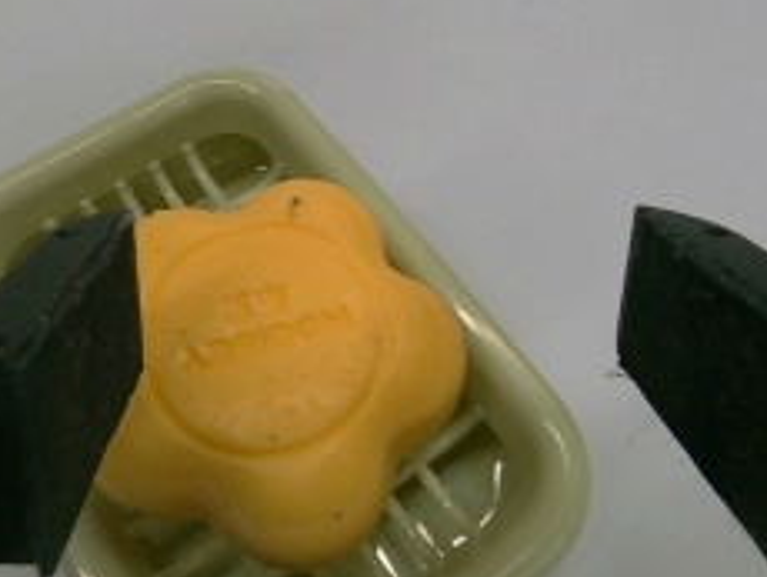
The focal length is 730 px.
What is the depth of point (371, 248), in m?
0.123
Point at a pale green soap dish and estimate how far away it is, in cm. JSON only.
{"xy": [235, 91], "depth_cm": 16.3}
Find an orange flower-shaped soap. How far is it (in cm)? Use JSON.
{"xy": [301, 365], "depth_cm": 11.0}
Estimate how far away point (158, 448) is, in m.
0.107
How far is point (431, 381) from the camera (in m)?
0.115
